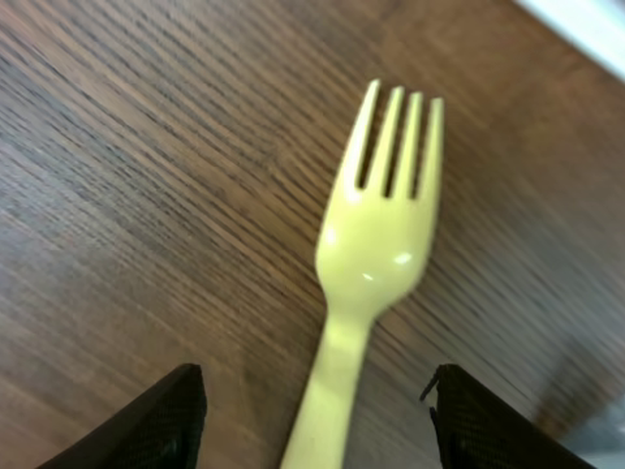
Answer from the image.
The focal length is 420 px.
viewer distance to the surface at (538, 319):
11.7 centimeters
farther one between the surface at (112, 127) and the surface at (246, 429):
The surface at (246, 429)
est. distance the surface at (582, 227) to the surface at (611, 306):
2.6 centimeters
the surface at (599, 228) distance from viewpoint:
10.9 centimeters
